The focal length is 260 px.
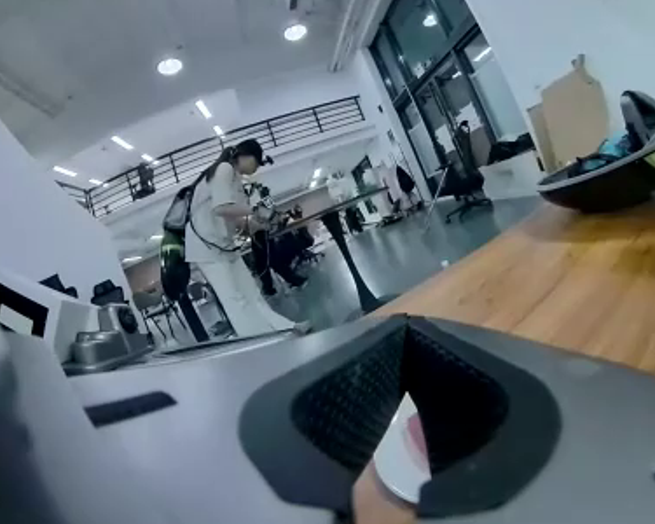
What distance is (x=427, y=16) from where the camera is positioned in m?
3.14

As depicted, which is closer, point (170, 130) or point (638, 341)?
point (638, 341)

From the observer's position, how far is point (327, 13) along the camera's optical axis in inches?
171.25

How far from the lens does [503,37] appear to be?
1917 mm

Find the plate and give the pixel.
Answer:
(395, 456)

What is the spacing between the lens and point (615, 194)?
0.30 meters

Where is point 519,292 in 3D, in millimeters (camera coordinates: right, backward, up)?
(291, -348, -63)

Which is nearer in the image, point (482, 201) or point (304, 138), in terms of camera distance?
point (482, 201)

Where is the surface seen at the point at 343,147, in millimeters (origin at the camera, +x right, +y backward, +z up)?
(281, -5910, 2676)

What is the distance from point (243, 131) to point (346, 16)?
3.53 metres

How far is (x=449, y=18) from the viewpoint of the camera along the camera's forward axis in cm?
275.6

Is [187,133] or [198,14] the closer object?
[198,14]

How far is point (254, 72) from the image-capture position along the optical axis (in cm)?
541.6

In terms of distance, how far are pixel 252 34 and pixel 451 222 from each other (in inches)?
232.30

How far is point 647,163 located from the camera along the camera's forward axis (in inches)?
8.03

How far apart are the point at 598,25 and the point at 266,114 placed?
645.5cm

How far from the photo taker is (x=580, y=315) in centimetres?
22.8

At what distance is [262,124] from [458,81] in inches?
177.46
